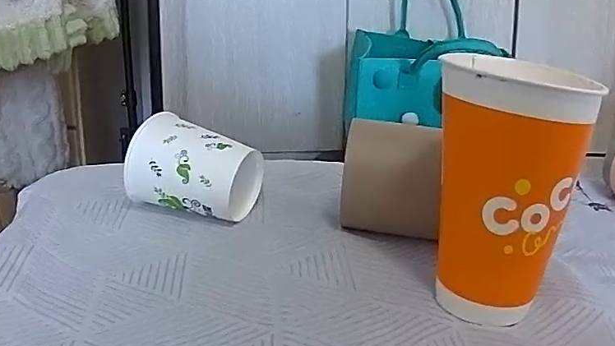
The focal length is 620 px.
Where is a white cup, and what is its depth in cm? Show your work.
Pixel: (196, 178)
Edges: (126, 151), (263, 181)
Apparent size = sqrt((263 - 126)**2 + (181 - 151)**2) = 140 px
Physical size ~ 10.0 cm
Distance from the camera = focal length * physical size / apparent size = 620 * 10.0 / 140 = 44.3 cm
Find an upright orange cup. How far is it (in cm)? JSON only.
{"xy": [512, 193], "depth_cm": 27.4}
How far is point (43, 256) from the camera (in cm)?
38.4
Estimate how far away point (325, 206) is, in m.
0.451
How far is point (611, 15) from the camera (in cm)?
104.8
